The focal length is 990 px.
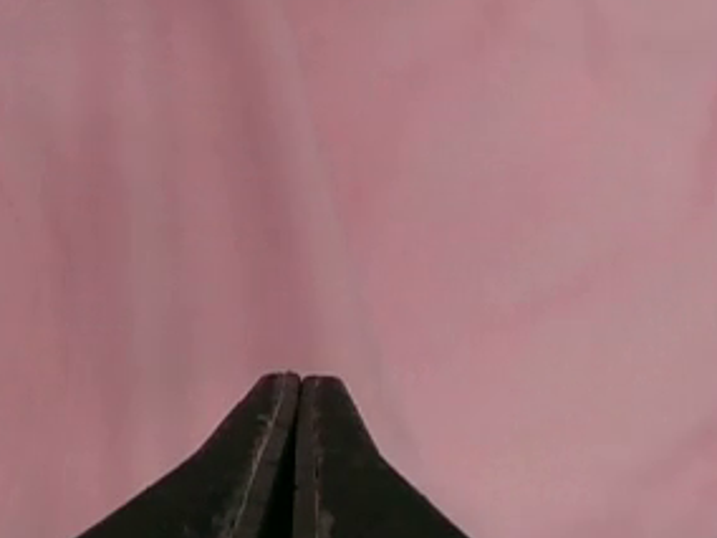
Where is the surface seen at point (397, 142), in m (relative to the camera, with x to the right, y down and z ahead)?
(0.011, -0.037, 0.287)

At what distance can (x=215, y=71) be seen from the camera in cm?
26.4

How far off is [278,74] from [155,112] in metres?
0.035

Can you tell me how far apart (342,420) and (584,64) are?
0.207 m

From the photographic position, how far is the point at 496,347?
1.055ft

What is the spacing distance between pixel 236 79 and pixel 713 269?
0.179 metres

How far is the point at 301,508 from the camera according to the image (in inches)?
3.68

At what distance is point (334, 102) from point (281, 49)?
0.84 inches

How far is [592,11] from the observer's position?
29.3cm

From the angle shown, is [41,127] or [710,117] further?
[710,117]

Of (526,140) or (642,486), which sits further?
(642,486)

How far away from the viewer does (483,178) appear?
0.983 feet

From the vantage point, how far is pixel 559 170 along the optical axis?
0.307 metres

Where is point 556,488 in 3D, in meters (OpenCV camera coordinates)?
(0.070, 0.078, 0.349)

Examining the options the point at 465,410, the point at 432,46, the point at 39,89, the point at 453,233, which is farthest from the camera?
the point at 465,410

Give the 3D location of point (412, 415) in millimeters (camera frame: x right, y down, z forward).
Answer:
(18, 48, 321)

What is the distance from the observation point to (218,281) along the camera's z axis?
0.284 m

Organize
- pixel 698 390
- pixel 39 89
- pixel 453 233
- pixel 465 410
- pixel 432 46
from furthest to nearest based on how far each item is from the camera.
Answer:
pixel 698 390, pixel 465 410, pixel 453 233, pixel 432 46, pixel 39 89

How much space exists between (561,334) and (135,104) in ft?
0.516

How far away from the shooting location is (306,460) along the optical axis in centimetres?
10.5

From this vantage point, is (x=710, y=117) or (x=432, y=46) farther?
(x=710, y=117)

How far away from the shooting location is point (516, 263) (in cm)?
31.3

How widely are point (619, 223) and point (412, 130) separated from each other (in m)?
0.081
